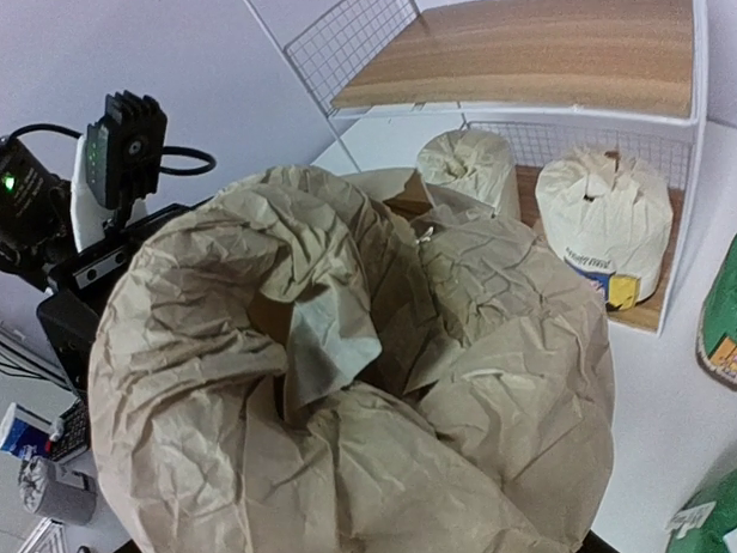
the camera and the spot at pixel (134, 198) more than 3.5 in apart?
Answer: Yes.
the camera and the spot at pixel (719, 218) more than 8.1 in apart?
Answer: Yes.
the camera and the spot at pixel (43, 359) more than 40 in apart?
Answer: No.
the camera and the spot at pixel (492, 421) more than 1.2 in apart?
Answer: Yes.
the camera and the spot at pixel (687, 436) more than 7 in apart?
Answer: Yes.
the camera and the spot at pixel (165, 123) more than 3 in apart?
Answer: Yes.
